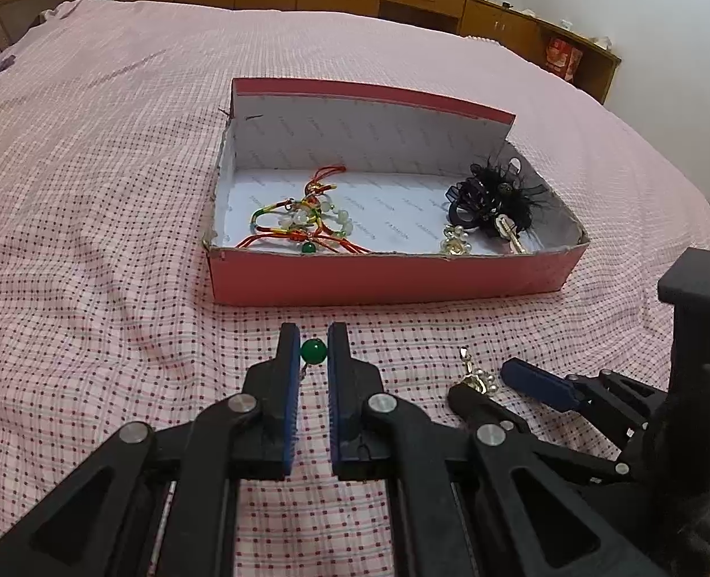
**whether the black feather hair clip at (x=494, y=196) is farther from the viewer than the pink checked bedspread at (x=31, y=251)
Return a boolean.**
True

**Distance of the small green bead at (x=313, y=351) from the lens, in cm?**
12.2 centimeters

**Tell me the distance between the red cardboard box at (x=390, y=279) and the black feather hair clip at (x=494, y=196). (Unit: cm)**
14.6 centimeters

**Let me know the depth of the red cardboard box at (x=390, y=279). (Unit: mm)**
196 millimeters

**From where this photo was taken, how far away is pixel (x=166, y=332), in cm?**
16.9 centimeters

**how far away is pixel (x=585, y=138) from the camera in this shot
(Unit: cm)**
54.8 centimeters

